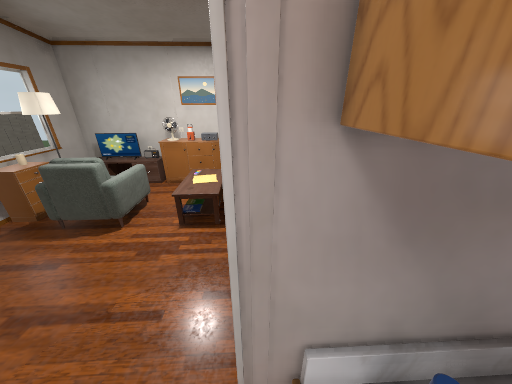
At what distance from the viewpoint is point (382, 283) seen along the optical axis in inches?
11.25

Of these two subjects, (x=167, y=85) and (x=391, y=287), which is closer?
(x=391, y=287)

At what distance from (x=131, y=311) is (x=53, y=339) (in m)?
0.438

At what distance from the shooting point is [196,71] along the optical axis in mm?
3455

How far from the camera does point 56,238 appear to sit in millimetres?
2257

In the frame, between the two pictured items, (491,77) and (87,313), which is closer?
(491,77)

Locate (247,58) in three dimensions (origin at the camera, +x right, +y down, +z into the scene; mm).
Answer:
(-7, -113, 167)

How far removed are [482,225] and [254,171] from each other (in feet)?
0.985

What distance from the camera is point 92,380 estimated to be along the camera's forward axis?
1087mm

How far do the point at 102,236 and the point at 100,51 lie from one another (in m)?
3.111

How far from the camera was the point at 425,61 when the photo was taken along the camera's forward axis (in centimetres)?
9.9

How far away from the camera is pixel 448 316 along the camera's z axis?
12.74 inches

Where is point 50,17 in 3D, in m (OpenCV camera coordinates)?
(-2.634, -2.236, 2.541)

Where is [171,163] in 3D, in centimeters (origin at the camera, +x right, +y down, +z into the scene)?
(-156.1, -52.6, 366.2)

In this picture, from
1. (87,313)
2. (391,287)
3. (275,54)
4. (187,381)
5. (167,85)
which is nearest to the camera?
(275,54)

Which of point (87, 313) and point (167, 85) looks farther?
point (167, 85)

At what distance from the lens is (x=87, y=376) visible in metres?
1.103

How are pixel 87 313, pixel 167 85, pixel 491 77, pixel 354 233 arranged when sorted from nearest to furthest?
pixel 491 77
pixel 354 233
pixel 87 313
pixel 167 85

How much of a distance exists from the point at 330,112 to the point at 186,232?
2407mm

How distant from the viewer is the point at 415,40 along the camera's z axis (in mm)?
105

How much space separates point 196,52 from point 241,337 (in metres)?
4.103

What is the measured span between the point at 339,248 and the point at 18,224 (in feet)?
12.754

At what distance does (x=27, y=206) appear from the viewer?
8.215 ft
